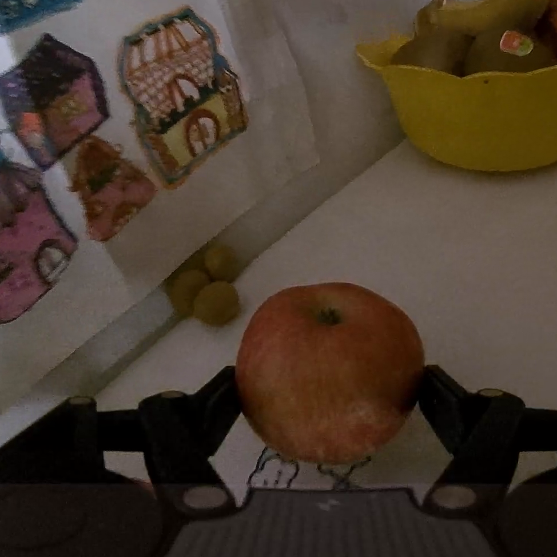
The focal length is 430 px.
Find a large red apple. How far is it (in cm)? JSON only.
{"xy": [330, 359], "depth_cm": 11.0}
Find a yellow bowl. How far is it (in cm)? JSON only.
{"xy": [492, 122], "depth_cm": 25.9}
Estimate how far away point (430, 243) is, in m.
0.27
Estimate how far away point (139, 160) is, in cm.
22.7
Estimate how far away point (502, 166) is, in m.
0.30
